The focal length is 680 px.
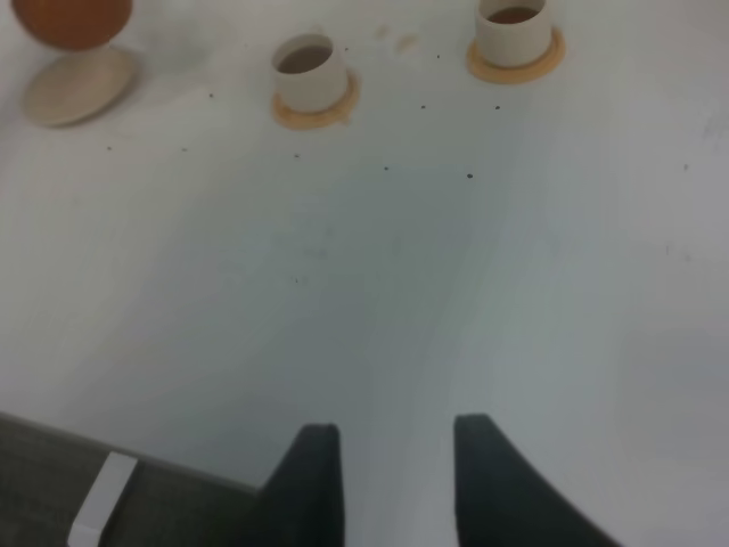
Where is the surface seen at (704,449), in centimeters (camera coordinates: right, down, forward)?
(17.0, 8.5, 34.3)

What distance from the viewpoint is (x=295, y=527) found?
0.274ft

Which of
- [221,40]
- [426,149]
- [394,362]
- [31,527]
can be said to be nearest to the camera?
[394,362]

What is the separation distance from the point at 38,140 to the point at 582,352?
0.481 meters

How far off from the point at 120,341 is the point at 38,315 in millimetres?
73

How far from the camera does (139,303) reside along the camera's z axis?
1.540 feet

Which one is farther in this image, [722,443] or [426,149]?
[426,149]

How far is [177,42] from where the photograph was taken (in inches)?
25.28

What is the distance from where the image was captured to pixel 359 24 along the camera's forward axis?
61.1 cm

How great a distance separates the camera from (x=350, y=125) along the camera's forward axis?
1.762ft

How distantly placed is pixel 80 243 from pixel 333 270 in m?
0.200

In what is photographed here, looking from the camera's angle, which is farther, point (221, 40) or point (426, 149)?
point (221, 40)

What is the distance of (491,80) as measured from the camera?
0.535m

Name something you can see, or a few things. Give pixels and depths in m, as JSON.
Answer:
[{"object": "teacups", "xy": [309, 71], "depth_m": 0.524}]

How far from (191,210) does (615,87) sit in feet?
1.067

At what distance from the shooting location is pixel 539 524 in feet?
0.269

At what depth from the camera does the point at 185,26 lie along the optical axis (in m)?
0.655

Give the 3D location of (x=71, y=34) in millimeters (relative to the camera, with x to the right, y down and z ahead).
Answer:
(-222, -185, 529)
